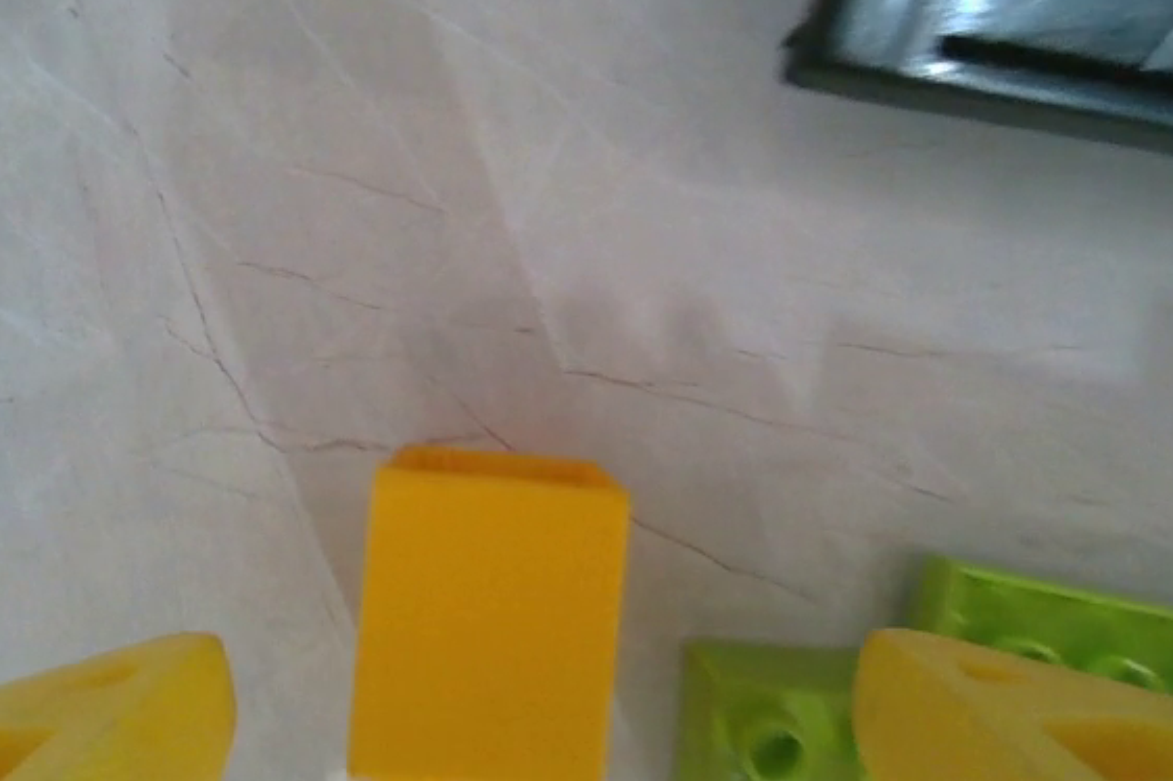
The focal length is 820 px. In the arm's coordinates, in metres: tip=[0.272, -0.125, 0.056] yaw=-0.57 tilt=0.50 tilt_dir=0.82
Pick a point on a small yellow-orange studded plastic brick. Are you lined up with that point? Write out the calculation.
Small yellow-orange studded plastic brick: at (493, 550)
Going straight down, the gripper lands at: (538, 664)
Offset right in the image ≈ -0.005 m
Offset up in the image ≈ 0.013 m
Image right, in the arm's axes = (cos(yaw), sin(yaw)) = (cos(-0.57), sin(-0.57)) = (0.842, -0.540)
Image up, in the arm's axes = (-sin(yaw), cos(yaw)) = (0.540, 0.842)
Move = offset right * image right + offset up * image up = -0.005 * (0.842, -0.540) + 0.013 * (0.540, 0.842) = (0.003, 0.014) m
Target = tip + move = (0.272, -0.125) + (0.003, 0.014) = (0.275, -0.111) m
Length of the move = sqrt(0.003^2 + 0.014^2) = 0.014 m
Lined up (within 0.02 m)? 0.014 < 0.02, so yes
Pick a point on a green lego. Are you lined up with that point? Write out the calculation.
Green lego: at (767, 771)
Going straight down, the gripper lands at: (538, 664)
Offset right in the image ≈ 0.033 m
Offset up in the image ≈ -0.020 m
Image right, in the arm's axes = (cos(yaw), sin(yaw)) = (cos(-0.57), sin(-0.57)) = (0.842, -0.540)
Image up, in the arm's axes = (-sin(yaw), cos(yaw)) = (0.540, 0.842)
Move = offset right * image right + offset up * image up = 0.033 * (0.842, -0.540) + (-0.020) * (0.540, 0.842) = (0.017, -0.035) m
Target = tip + move = (0.272, -0.125) + (0.017, -0.035) = (0.289, -0.160) m
Length of the move = sqrt(0.017^2 + (-0.035)^2) = 0.039 m
Lined up (within 0.02 m)? 0.039 >= 0.02, so no
